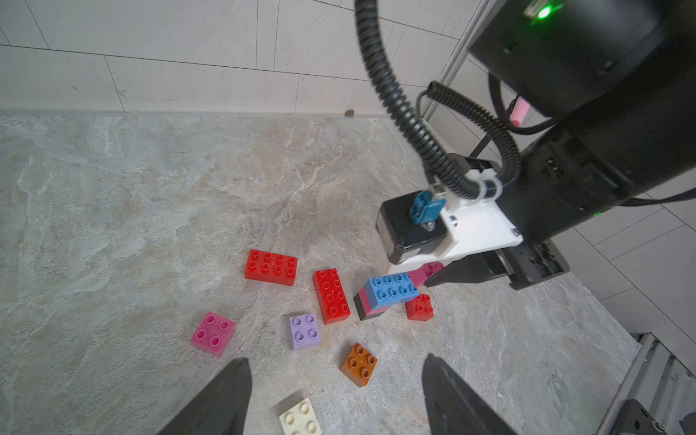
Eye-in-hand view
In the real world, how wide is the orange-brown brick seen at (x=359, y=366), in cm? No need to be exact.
approximately 3 cm

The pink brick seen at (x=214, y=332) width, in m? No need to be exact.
approximately 0.03 m

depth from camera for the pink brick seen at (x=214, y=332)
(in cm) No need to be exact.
approximately 25 cm

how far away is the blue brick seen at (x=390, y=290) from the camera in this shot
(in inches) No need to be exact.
approximately 11 in

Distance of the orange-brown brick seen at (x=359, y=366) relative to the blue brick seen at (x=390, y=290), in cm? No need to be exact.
approximately 9 cm

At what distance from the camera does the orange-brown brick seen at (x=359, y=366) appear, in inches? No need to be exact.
approximately 11 in

